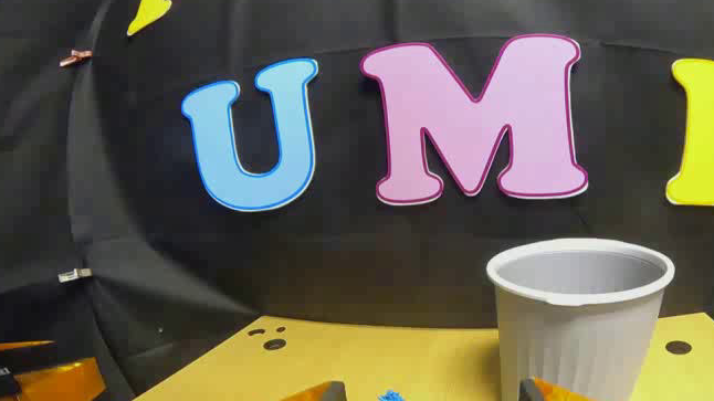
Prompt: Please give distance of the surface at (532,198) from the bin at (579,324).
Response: Somewhere around 0.343 meters.

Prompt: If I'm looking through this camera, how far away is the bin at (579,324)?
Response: That's 0.264 meters.

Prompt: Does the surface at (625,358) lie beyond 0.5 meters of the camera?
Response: No

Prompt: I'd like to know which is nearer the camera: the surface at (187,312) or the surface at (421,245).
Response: Closer: the surface at (421,245)

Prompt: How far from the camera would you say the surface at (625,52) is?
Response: Around 0.454 meters.

